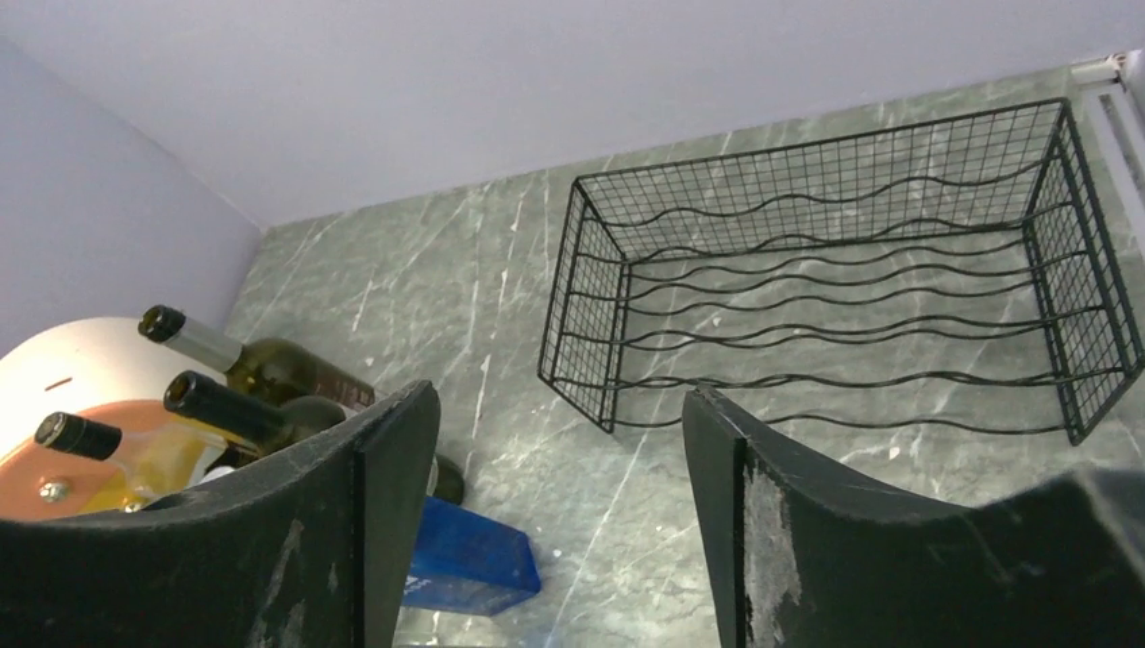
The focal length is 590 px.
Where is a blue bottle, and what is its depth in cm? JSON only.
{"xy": [470, 577], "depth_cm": 43.1}
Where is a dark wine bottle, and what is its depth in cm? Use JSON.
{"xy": [272, 425], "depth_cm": 42.8}
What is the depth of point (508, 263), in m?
0.732
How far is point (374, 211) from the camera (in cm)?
89.5
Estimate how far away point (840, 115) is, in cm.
64.3
